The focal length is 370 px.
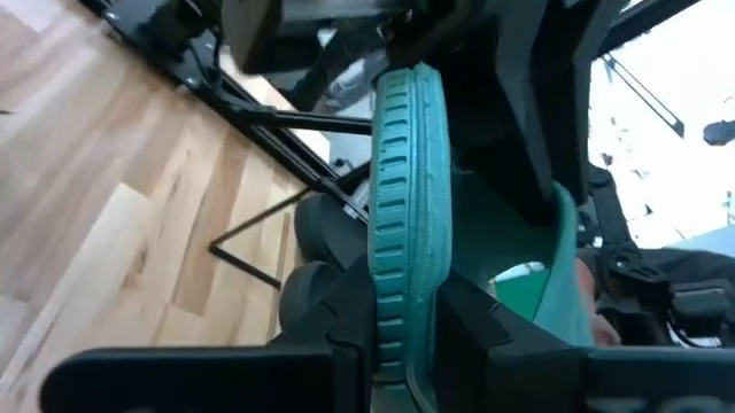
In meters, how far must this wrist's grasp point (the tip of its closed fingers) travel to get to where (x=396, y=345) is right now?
0.03

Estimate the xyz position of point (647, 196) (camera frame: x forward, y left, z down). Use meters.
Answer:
(3.611, -2.720, -0.127)

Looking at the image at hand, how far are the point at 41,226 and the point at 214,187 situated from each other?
0.655ft

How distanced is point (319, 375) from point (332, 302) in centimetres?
4.0

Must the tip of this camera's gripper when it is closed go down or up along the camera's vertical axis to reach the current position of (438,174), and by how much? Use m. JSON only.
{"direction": "up", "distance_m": 0.028}

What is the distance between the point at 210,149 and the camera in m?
0.52

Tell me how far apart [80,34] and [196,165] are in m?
0.19

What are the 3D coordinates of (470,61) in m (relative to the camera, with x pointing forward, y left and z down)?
(0.115, -0.031, -0.046)

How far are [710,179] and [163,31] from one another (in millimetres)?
4392

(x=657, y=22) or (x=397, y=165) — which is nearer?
(x=397, y=165)

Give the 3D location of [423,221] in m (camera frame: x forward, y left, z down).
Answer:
(0.091, -0.013, 0.003)

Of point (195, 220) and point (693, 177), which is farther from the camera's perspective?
point (693, 177)

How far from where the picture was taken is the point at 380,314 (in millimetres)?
85

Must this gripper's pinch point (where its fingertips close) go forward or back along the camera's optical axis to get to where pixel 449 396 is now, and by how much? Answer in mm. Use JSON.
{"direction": "back", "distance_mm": 34}

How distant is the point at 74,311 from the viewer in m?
0.31

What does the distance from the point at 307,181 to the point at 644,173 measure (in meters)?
4.04

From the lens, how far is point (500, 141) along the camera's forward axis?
126mm

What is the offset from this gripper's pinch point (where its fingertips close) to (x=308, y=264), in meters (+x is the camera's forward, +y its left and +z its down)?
(0.192, 0.060, 0.025)

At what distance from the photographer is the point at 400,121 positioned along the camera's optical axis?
0.10m

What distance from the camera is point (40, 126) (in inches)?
13.67

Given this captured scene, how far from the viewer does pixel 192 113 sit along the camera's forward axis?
52.3cm

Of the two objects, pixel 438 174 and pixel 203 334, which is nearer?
pixel 438 174

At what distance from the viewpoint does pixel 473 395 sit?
0.06 metres

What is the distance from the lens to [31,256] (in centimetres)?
29.9

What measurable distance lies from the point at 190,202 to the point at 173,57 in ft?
0.69

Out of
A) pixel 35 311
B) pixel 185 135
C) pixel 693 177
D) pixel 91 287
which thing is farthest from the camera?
pixel 693 177

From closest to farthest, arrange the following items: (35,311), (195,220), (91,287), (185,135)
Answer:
1. (35,311)
2. (91,287)
3. (195,220)
4. (185,135)
